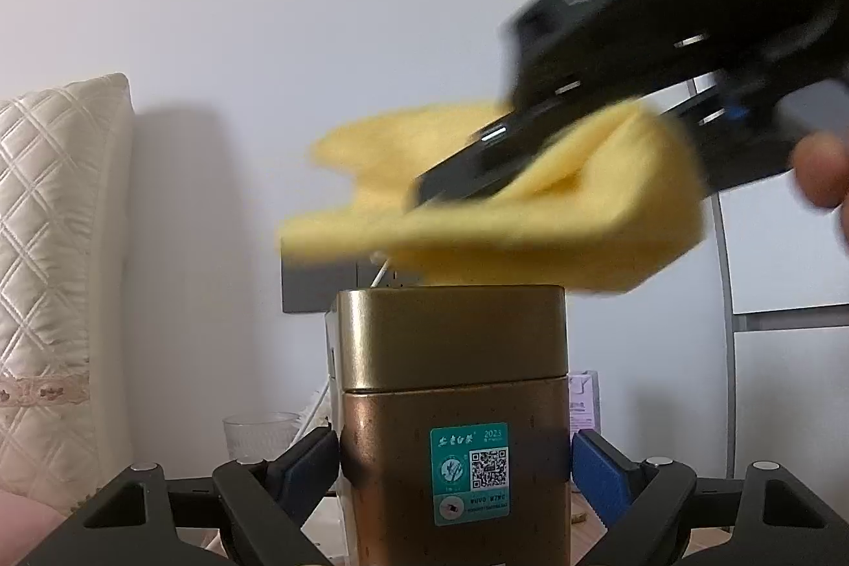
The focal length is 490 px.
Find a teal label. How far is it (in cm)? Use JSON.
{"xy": [471, 475], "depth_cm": 12.1}
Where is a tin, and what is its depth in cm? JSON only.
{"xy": [454, 439], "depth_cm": 12.1}
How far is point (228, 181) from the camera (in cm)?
56.0
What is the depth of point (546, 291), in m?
0.131
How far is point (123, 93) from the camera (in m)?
0.472
